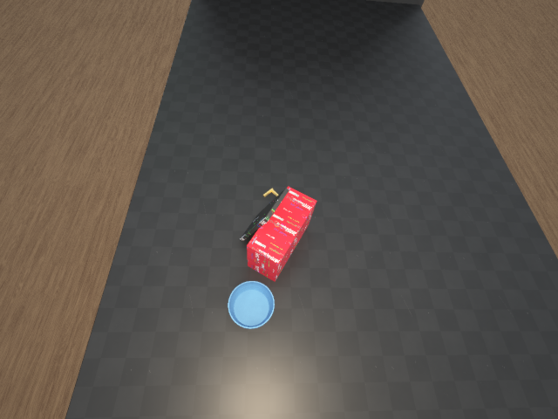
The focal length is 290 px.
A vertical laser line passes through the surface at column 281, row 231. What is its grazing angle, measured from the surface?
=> About 90°
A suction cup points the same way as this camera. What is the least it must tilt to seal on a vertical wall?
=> About 59°
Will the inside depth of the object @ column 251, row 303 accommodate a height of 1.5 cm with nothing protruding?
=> Yes
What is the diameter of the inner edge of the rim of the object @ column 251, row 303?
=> About 6.9 cm
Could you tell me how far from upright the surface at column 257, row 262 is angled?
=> About 0°
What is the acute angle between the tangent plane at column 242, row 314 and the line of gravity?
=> About 90°
